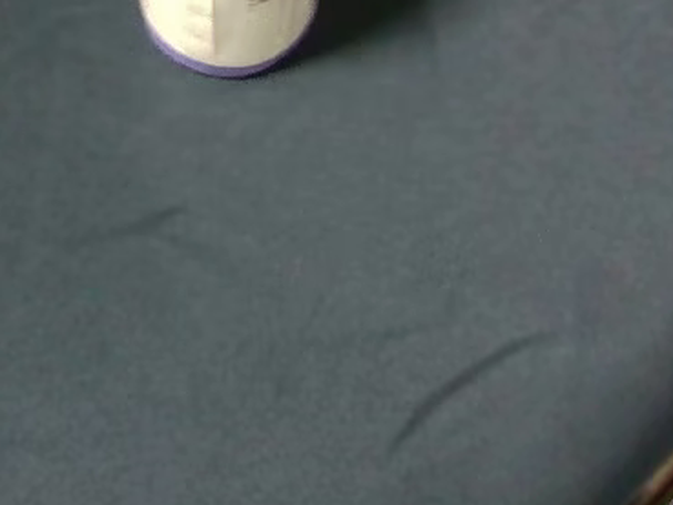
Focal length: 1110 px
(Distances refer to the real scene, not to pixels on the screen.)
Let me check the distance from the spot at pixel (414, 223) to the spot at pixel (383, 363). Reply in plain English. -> About 5.0 cm.
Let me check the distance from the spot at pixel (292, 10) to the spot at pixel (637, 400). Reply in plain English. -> About 16.6 cm.
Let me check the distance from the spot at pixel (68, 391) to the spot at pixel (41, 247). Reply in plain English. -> About 4.9 cm.
